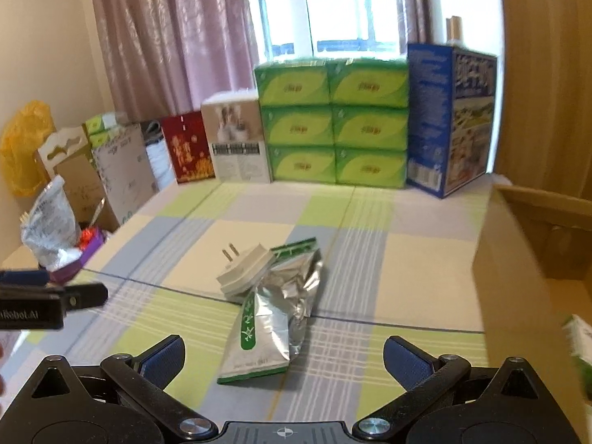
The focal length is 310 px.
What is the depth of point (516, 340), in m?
0.194
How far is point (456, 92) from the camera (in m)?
0.377
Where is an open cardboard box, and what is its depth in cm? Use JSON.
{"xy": [529, 268], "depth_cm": 18.4}
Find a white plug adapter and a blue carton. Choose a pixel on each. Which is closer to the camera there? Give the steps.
White plug adapter: at (245, 270), depth ≈ 34.2 cm
Blue carton: at (449, 122), depth ≈ 40.7 cm
Compare the depths: 34.2 < 40.7
Answer: white plug adapter
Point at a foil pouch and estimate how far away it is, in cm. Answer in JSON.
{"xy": [270, 314], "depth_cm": 29.9}
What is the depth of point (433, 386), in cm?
7.1
